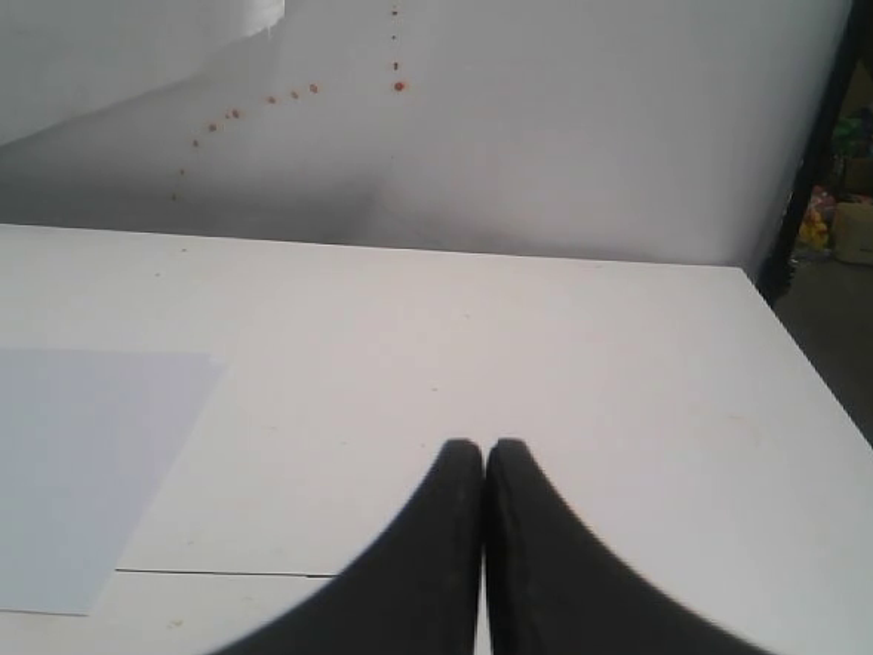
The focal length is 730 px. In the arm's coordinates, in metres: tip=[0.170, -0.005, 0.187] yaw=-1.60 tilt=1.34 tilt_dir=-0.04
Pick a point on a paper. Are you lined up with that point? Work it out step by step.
Paper: at (97, 426)
Where the gripper would land, going straight down: below the image
Offset right in the image ≈ -0.216 m
Offset up in the image ≈ 0.266 m
Image right, in the arm's axes = (cos(yaw), sin(yaw)) = (cos(-1.60), sin(-1.60)) = (-0.029, -1.000)
Image up, in the arm's axes = (-sin(yaw), cos(yaw)) = (1.000, -0.029)
Move = offset right × image right + offset up × image up = -0.216 × (-0.029, -1.000) + 0.266 × (1.000, -0.029) = (0.272, 0.208) m
Target = tip + move = (0.170, -0.005) + (0.272, 0.208) = (0.442, 0.203) m
Distance to move = √(0.272² + 0.208²) = 0.342 m
Lined up (within 0.02 m)? 0.342 ≥ 0.02, so no
